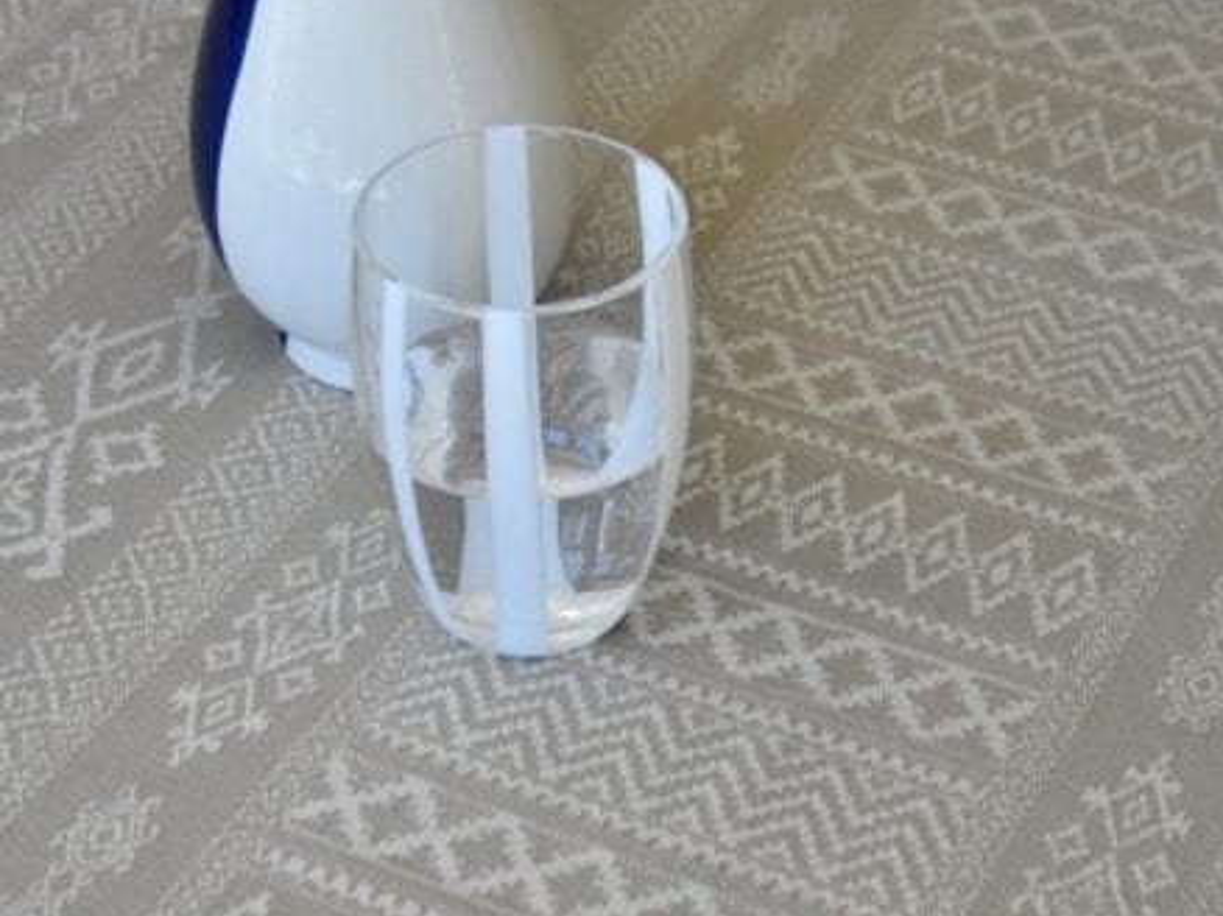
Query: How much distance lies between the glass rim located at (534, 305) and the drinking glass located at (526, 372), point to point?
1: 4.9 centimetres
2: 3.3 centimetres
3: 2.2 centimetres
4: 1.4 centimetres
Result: 2
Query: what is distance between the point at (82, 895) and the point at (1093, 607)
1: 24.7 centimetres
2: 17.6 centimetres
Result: 1
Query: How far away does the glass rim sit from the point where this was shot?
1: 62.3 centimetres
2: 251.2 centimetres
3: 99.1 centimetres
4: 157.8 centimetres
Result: 3
